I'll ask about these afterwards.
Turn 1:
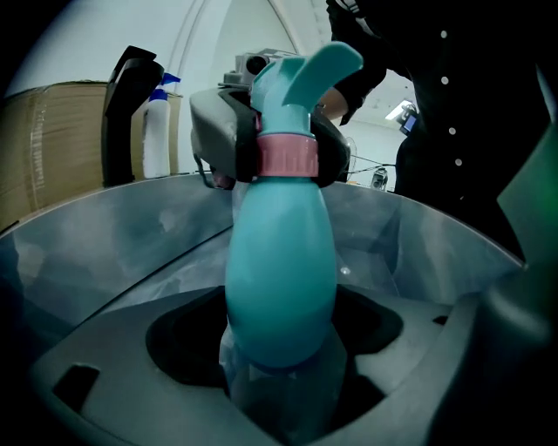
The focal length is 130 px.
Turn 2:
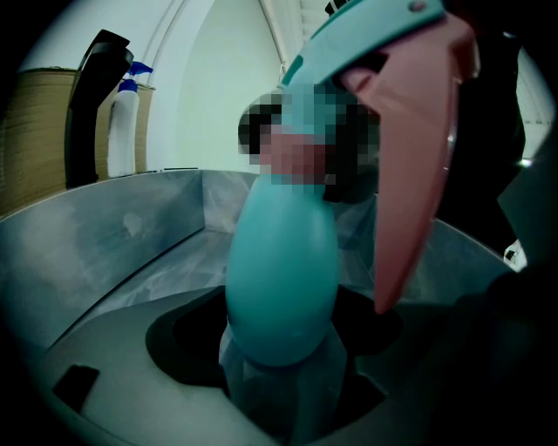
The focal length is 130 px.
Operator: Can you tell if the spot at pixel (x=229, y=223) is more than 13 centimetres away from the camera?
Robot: yep
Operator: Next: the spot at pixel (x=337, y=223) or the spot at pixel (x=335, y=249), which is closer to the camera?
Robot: the spot at pixel (x=335, y=249)
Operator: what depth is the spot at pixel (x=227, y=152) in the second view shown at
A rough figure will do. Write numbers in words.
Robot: fifty centimetres
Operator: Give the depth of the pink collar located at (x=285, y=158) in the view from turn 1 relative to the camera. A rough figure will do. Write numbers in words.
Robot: five centimetres
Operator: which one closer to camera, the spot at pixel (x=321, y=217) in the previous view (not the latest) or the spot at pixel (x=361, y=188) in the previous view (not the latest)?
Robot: the spot at pixel (x=321, y=217) in the previous view (not the latest)
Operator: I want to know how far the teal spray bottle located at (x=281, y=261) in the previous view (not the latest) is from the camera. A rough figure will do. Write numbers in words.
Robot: five centimetres
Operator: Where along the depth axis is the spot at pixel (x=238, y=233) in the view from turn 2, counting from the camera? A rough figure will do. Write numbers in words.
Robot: six centimetres
